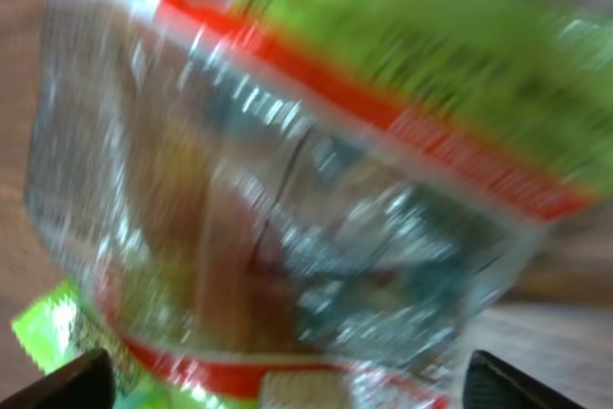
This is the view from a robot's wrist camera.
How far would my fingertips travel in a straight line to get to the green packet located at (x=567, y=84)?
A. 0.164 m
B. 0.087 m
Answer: B
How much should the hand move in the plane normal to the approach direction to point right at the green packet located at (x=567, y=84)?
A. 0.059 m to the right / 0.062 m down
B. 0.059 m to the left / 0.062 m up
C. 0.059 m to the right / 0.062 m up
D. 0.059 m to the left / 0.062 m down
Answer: C
